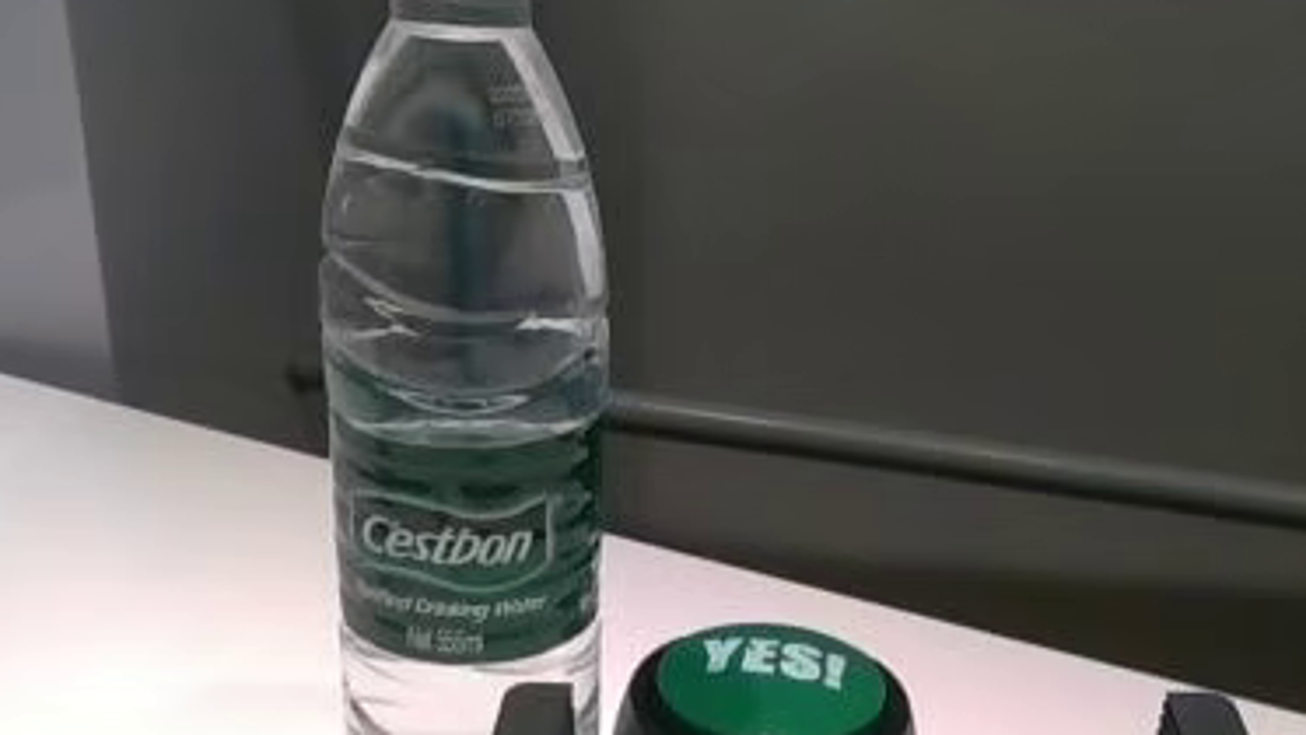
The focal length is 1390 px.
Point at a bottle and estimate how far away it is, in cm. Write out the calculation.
Position in the image: (467, 330)
Edge pixels: (327, 362), (603, 362)
Size in pixels = 603 - 327 = 276 px
True size: about 5.7 cm
Distance = focal length * true size / size in pixels = 1390 * 5.7 / 276 = 28.7 cm
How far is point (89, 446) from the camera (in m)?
0.578
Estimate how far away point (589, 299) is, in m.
0.292
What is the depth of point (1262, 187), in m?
0.827
